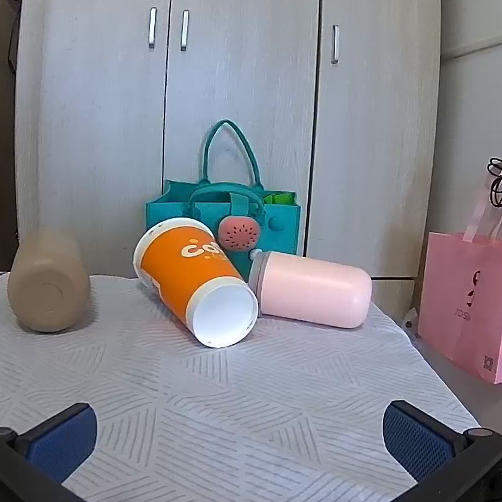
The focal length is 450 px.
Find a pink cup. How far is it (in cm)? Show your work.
Pixel: (314, 291)
Edge pixels: (304, 321), (315, 259)
Size in pixels = √((315 - 304)² + (321 - 259)²) = 63 px
True size ≈ 5.9 cm
Distance from the camera = focal length · true size / size in pixels = 450 · 5.9 / 63 = 42.1 cm
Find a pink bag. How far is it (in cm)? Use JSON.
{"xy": [474, 305], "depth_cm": 79.2}
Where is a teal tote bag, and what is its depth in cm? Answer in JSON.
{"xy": [224, 210], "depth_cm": 81.1}
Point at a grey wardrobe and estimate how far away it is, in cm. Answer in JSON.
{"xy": [233, 39], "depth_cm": 86.5}
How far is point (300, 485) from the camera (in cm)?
22.0
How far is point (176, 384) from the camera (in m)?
0.304
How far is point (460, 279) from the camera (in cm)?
85.0
